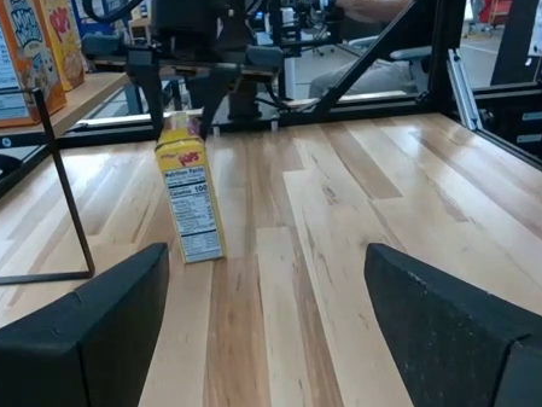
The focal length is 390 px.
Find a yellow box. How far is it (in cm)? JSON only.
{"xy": [181, 158], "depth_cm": 33.3}
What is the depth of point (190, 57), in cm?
35.8
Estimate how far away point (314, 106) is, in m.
0.73
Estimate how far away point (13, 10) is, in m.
0.31
